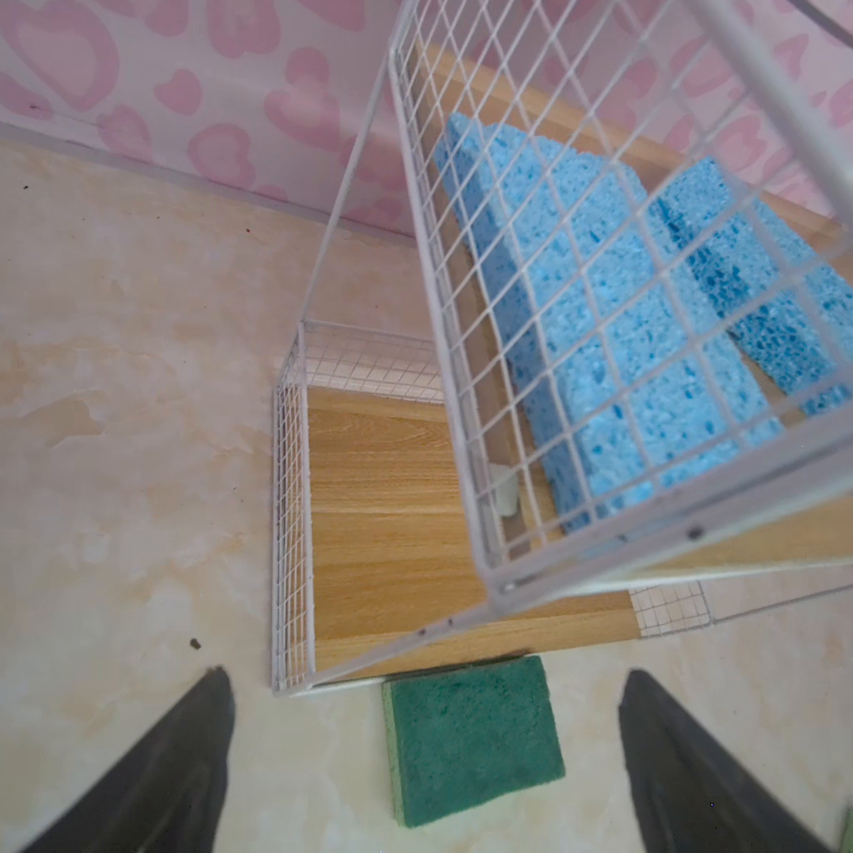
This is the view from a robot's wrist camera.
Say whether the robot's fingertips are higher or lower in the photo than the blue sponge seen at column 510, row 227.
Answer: lower
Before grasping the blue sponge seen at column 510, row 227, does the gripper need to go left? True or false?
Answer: false
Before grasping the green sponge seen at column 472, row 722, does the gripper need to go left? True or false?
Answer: false
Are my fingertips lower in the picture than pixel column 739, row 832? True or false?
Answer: false
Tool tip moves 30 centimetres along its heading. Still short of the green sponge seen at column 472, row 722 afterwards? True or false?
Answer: false
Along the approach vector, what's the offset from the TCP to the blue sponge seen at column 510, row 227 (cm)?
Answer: roughly 7.0 centimetres
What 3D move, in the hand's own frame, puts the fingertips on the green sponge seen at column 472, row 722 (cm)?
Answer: right: 2.8 centimetres / down: 20.8 centimetres / forward: 12.8 centimetres
